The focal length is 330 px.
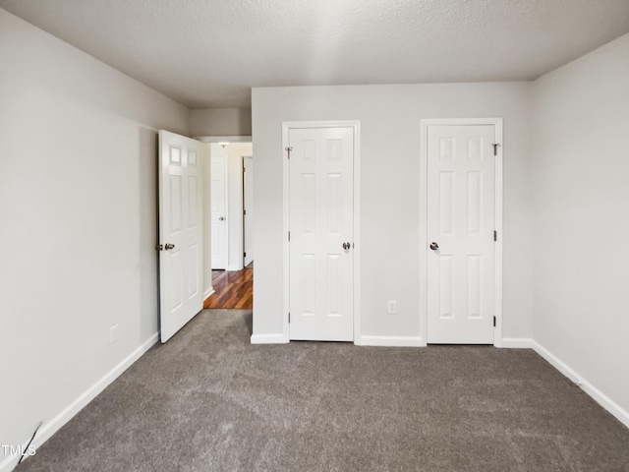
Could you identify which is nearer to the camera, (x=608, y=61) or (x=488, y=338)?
(x=608, y=61)

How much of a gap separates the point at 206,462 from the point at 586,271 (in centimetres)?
265

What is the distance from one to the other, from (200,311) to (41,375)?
2.03m

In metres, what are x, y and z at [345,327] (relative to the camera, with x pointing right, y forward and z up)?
(0.29, 3.03, -0.85)

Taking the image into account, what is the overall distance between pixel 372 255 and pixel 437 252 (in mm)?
575

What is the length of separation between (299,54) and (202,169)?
2.12m

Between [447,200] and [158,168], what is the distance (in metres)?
2.63

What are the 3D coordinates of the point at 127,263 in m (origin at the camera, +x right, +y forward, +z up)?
(-1.51, 2.64, -0.22)

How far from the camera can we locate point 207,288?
173 inches

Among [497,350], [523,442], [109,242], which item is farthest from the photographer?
[497,350]

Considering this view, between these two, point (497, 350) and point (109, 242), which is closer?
point (109, 242)

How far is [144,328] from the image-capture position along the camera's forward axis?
2.91 m

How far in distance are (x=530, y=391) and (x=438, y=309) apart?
90 centimetres

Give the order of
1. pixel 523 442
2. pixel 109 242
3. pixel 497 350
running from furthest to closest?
pixel 497 350 → pixel 109 242 → pixel 523 442

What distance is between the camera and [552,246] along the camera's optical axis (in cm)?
260

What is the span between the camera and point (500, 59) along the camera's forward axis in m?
2.33

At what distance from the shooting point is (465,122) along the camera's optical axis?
2824 mm

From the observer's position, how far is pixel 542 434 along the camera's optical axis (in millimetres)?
1834

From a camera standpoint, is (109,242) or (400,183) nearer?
(109,242)

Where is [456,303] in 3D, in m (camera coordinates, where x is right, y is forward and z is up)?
(1.27, 2.94, -0.60)

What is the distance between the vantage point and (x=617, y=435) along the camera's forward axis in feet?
6.02

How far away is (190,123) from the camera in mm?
3744

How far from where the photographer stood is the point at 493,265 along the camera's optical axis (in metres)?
2.90
